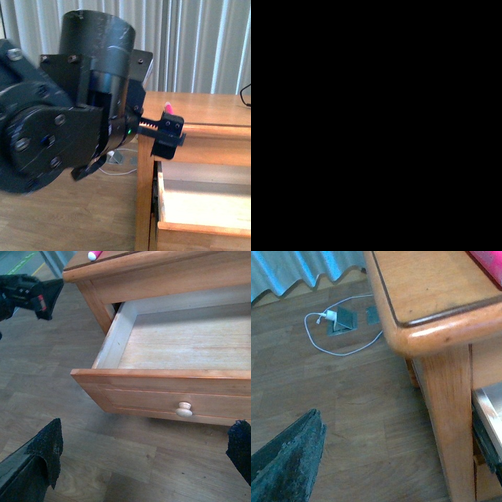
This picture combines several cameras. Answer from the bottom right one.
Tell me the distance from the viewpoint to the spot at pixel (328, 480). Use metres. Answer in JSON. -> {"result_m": 0.702}
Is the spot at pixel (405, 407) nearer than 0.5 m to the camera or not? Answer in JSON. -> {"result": false}
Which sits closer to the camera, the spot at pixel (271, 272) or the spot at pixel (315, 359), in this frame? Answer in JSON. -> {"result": "spot at pixel (315, 359)"}
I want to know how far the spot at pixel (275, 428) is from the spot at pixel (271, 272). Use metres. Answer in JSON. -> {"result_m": 0.694}
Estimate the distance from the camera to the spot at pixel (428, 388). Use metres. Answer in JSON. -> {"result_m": 0.227}
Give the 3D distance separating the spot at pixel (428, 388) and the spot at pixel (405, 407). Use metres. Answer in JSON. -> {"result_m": 0.560}
